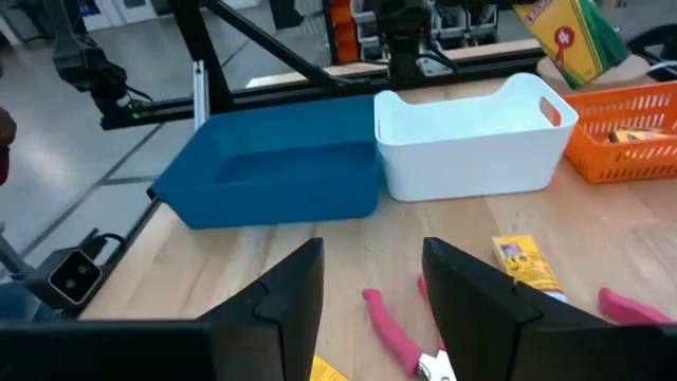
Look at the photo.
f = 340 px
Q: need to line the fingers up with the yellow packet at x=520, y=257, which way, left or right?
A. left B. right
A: B
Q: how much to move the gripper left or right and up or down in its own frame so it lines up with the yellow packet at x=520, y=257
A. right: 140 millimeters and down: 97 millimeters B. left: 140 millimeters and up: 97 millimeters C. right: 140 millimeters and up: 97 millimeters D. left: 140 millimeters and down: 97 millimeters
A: A
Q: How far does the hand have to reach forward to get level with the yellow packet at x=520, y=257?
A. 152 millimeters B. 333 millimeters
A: A
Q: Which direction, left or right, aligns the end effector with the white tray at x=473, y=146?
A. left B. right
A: B
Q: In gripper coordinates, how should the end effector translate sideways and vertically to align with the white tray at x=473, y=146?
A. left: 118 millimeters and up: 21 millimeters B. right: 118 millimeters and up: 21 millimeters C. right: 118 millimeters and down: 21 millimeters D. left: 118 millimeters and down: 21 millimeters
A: C
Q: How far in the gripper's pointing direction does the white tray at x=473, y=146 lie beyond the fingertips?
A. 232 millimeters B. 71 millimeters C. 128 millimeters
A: A
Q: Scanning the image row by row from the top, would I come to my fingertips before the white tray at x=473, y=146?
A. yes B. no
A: B
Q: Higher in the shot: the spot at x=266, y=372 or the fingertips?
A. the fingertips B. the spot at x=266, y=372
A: A
